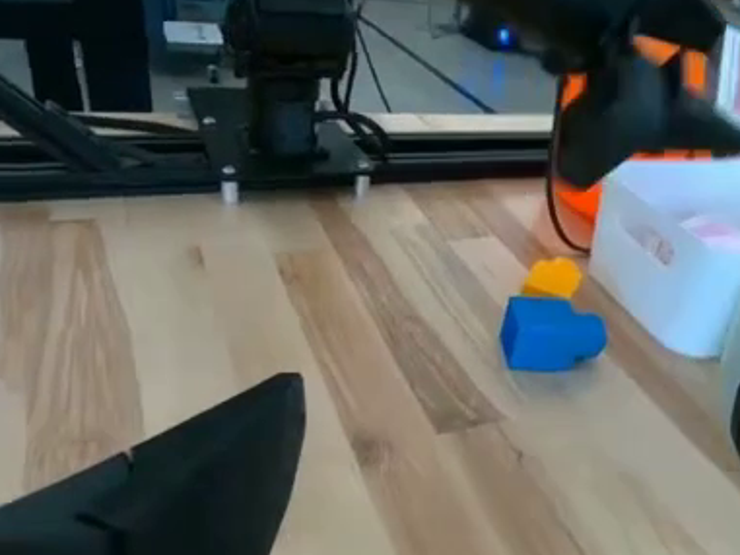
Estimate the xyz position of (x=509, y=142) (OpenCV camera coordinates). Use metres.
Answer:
(0.146, -0.139, 0.643)

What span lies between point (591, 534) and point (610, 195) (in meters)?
0.236

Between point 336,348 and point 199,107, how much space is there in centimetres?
32.3

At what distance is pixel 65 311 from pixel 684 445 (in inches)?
13.73

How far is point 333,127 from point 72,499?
1.782 ft

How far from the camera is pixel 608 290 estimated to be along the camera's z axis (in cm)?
43.8

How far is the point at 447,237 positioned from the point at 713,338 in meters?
0.209

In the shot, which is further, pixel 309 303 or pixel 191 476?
pixel 309 303

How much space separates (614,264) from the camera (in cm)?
42.4

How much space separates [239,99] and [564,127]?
0.413m

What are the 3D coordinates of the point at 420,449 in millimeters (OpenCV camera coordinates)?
(25, 84, 305)

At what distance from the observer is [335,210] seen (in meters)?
0.513

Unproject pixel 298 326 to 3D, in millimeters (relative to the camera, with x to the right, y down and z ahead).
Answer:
(-40, 29, 381)

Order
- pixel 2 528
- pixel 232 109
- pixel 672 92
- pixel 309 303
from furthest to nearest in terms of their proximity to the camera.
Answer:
pixel 232 109 → pixel 309 303 → pixel 672 92 → pixel 2 528

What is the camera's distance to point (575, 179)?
266mm

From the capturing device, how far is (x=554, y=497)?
0.928 ft

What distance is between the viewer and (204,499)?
0.077 m

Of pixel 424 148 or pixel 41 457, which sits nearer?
pixel 41 457

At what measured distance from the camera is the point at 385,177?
563mm

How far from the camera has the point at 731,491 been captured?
29.0 cm

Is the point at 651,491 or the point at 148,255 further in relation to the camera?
the point at 148,255

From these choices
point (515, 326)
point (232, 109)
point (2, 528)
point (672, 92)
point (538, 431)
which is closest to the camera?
point (2, 528)

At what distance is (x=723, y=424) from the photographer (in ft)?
1.086
